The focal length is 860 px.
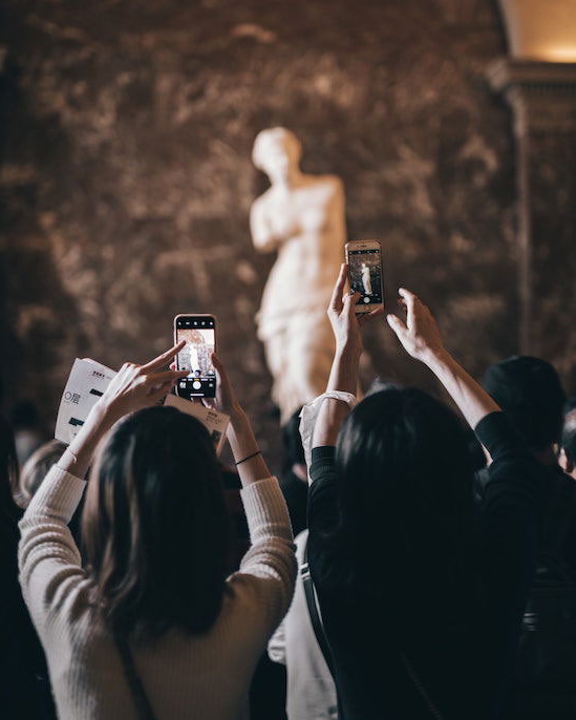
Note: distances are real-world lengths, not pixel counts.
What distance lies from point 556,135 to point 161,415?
7048mm

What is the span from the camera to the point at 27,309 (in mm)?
7315

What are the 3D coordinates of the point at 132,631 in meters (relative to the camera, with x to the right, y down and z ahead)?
(-0.22, 0.39, 1.23)

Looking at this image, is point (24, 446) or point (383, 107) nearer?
point (24, 446)

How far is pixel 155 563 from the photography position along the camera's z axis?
125 centimetres

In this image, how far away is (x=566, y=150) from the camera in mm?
7558

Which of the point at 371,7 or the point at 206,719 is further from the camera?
the point at 371,7

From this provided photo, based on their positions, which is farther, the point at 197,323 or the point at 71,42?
the point at 71,42

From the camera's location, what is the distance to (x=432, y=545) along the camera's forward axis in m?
1.27

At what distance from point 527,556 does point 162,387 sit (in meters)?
0.73

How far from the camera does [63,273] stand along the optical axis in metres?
7.37

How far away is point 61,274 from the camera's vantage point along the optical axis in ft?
24.2

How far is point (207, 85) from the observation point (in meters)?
7.62

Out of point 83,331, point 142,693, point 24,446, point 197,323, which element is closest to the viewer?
point 142,693

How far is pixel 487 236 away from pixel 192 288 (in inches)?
106

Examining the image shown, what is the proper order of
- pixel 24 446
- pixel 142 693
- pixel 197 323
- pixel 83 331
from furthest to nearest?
pixel 83 331 > pixel 24 446 > pixel 197 323 > pixel 142 693

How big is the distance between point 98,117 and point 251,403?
2820 millimetres

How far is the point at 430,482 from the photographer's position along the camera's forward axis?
4.20ft

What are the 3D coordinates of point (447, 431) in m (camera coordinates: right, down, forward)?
(0.24, 0.11, 1.31)

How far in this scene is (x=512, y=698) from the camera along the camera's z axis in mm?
1513

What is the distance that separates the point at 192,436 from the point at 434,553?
0.40 m

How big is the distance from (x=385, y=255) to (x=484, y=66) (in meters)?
1.99

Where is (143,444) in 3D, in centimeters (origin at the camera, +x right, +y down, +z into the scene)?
(-21, 13, 128)
